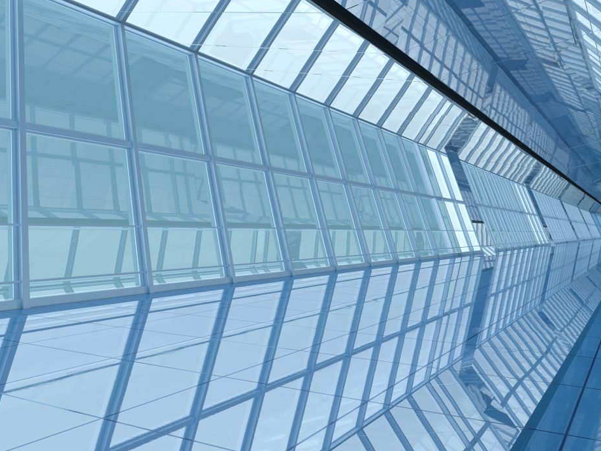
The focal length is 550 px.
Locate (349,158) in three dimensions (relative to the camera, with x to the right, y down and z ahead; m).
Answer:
(3.38, -4.55, 38.87)

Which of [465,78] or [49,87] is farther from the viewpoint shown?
[49,87]

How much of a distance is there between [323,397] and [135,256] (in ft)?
162

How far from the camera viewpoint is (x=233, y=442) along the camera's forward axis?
2.84m

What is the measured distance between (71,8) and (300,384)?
7669 millimetres

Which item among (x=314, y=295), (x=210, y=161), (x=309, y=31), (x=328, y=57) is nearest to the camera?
(x=309, y=31)

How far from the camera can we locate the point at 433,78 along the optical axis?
402 inches

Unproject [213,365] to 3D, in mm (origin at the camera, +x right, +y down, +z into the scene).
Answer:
(-596, 918, 4293)

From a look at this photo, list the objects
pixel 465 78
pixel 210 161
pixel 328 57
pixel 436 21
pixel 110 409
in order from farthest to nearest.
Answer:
pixel 210 161 > pixel 465 78 > pixel 328 57 > pixel 436 21 > pixel 110 409

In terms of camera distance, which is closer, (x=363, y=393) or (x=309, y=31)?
(x=363, y=393)

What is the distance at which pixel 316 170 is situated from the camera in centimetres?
3952

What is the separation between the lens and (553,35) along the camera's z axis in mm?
8443

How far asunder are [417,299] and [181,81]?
45.7m

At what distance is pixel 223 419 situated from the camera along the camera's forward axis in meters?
3.15

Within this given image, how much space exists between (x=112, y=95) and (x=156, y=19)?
48.1 m

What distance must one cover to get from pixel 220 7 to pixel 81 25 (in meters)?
54.4

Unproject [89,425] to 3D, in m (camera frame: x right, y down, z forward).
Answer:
(-1.01, 0.91, 3.06)

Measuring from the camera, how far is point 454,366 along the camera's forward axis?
4312 millimetres

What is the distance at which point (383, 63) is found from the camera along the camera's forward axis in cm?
900

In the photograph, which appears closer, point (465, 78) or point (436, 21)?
point (436, 21)

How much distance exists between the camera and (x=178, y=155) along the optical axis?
33.3 ft

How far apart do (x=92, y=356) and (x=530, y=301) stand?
585 centimetres

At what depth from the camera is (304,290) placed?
367 inches
